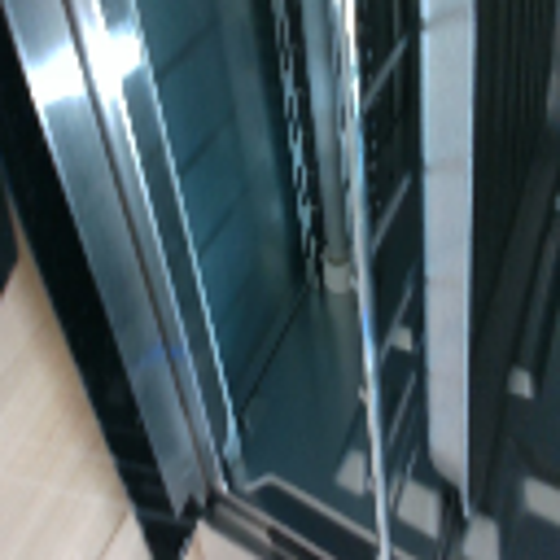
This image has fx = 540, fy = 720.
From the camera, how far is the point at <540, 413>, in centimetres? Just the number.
20.3

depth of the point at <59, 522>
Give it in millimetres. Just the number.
182

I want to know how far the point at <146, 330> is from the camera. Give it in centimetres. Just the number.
16.8

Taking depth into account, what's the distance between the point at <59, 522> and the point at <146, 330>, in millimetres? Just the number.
60

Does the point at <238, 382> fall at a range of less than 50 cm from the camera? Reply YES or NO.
YES

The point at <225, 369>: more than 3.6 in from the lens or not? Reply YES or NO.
YES

